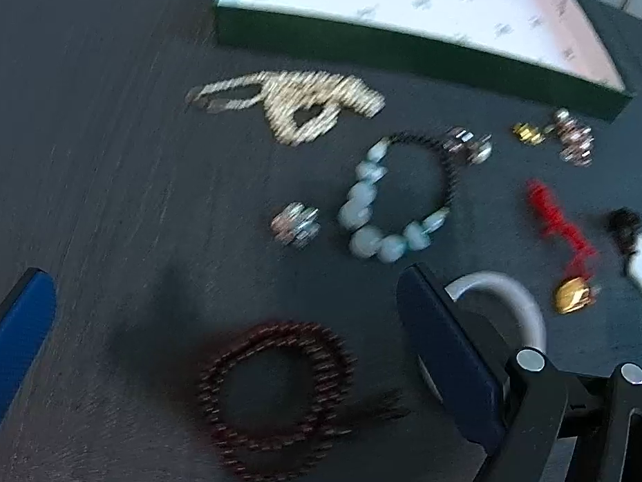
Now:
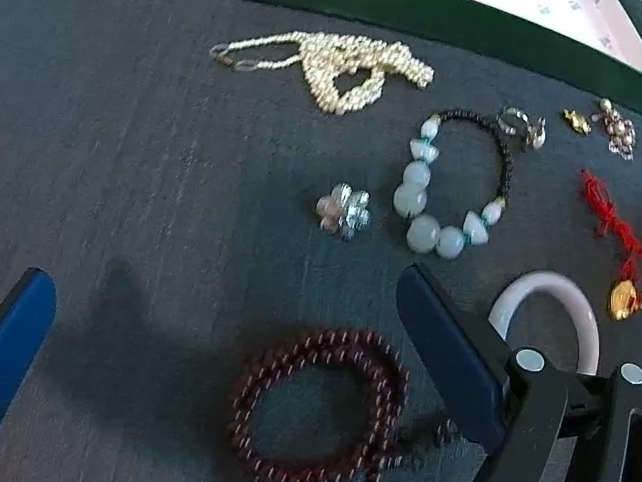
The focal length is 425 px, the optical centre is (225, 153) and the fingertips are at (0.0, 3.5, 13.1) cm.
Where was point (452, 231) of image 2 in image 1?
[394, 239]
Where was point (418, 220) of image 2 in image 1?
[361, 231]
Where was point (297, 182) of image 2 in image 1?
[258, 203]
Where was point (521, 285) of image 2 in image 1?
[460, 284]
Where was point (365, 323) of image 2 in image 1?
[313, 317]
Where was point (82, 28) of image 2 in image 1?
[78, 77]
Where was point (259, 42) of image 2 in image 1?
[228, 85]
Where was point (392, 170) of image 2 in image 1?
[340, 189]
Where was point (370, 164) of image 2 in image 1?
[321, 185]
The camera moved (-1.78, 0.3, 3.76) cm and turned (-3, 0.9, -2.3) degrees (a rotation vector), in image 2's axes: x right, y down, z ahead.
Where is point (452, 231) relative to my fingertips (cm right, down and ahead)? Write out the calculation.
In image 1: (394, 239)
Lens distortion: too large to triangulate
Estimated depth ≈ 15.2 cm
Right of the camera ≈ 9.2 cm
Down from the camera ≈ 3.2 cm
From the fingertips = (right, down, depth) − fingertips = (9.2, 3.2, 15.2) − (0.0, 3.5, 13.1) = (9.2, -0.3, 2.1) cm
Between the fingers? no
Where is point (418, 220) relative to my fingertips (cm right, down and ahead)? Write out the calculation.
In image 1: (361, 231)
Lens distortion: too large to triangulate
Estimated depth ≈ 15.4 cm
Right of the camera ≈ 7.6 cm
Down from the camera ≈ 2.7 cm
From the fingertips = (right, down, depth) − fingertips = (7.6, 2.7, 15.4) − (0.0, 3.5, 13.1) = (7.6, -0.8, 2.3) cm
Between the fingers? no
